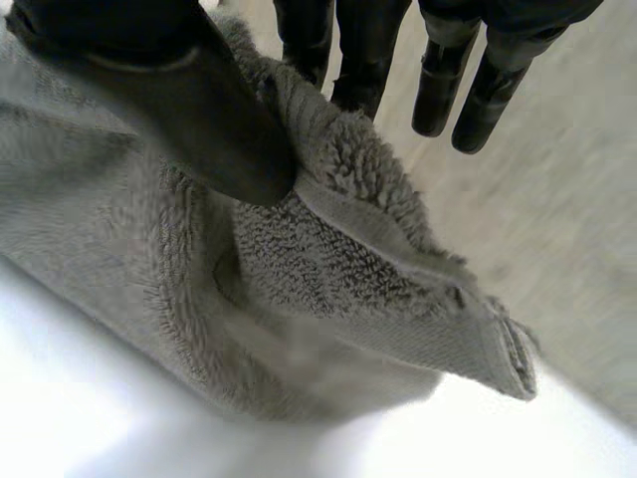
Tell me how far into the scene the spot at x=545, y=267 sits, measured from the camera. About 55cm.
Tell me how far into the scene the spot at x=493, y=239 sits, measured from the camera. About 58cm.
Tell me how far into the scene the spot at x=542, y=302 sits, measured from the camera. About 55cm.
